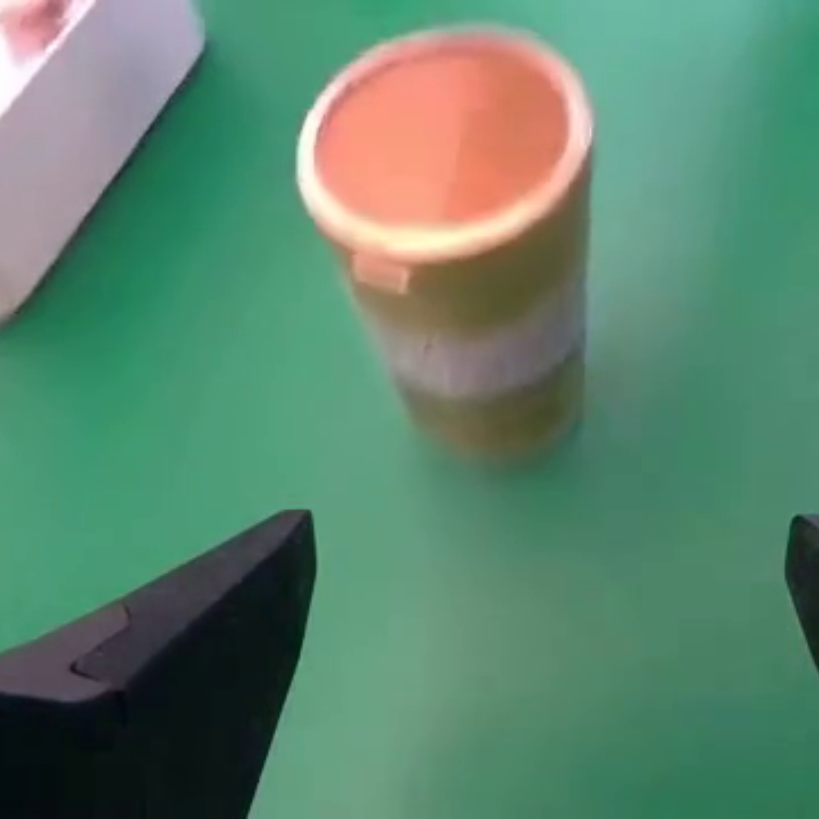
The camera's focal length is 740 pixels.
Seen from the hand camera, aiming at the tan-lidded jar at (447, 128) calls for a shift up.
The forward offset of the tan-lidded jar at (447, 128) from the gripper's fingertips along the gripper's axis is 3.1 inches.
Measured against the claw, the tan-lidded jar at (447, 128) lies left.
